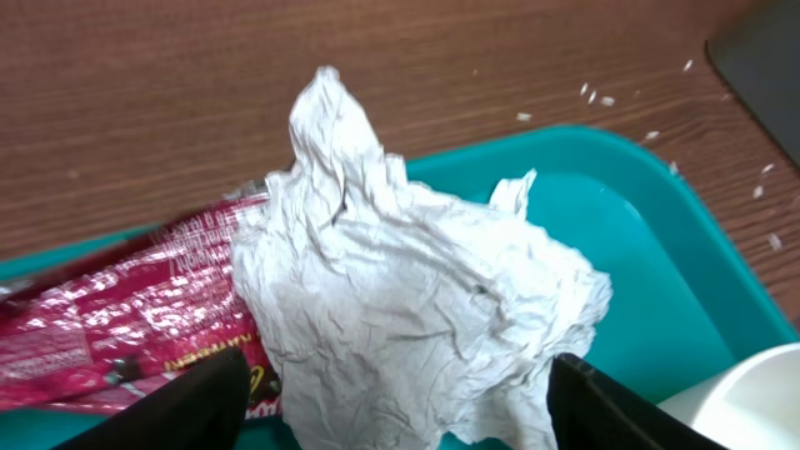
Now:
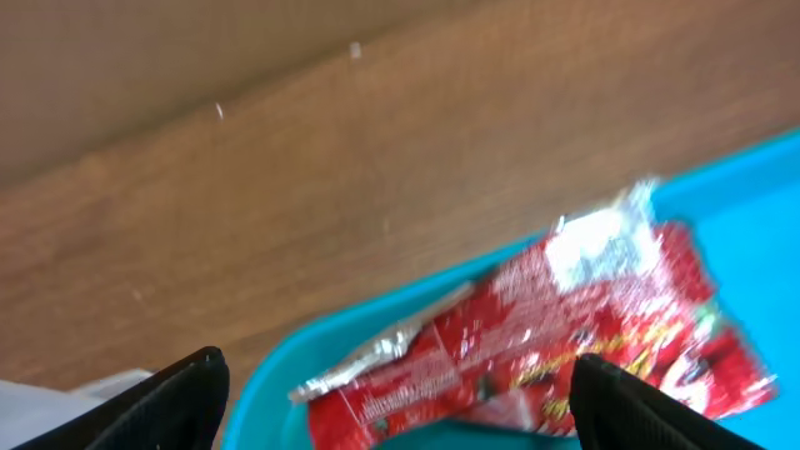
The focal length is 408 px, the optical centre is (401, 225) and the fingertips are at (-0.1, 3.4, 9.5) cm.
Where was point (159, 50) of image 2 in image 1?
out of view
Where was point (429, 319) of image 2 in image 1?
[50, 277]
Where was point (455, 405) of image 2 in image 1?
[62, 389]
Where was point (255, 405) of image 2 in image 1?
out of view
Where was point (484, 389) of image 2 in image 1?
[119, 371]
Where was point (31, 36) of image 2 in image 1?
out of view
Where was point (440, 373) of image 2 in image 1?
[57, 350]
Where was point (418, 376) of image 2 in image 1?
[14, 352]
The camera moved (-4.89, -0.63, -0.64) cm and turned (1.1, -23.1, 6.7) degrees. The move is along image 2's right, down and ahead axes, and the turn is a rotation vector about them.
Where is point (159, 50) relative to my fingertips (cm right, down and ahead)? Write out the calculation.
Match in image 1: out of view, so can't triangulate
Depth by eye ≈ 23.4 cm
Right of the camera ≈ -14.1 cm
Down from the camera ≈ -10.2 cm
From the fingertips = (right, down, depth) − fingertips = (-14.1, -10.2, 23.4) − (-0.1, 3.4, 9.5) = (-14.0, -13.6, 13.9) cm
Would closing now pinch that exact spot? no
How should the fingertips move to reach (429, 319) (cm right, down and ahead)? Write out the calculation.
Match in image 1: (50, 277)
Lens distortion: small
Without the rotation = (50, 277) rotated by (-1.1, 23.1, -6.7) degrees = (277, 298)
Shift in x = 277 − 429 = -152 px
Pixels from centre = 277 − 401 = -124 px
Depth = (focal length × move right − pixels from centre × move ahead) / shift = (408 × (-4.89) − (-124) × (-0.64)) / (-152) = (-1995.12 − 79.36) / (-152) = -2074.48 / (-152) = 13.6 cm
Right of the camera = (x − centre x) × depth / focal length = (429 − 401) × 13.6 / 408 = 0.9 cm
Down from the camera = (y − centre y) × depth / focal length = (319 − 225) × 13.6 / 408 = 3.1 cm
From the fingertips = (right, down, depth) − fingertips = (0.9, 3.1, 13.6) − (-0.1, 3.4, 9.5) = (1.0, -0.3, 4.1) cm
Would closing now pinch that exact spot? no
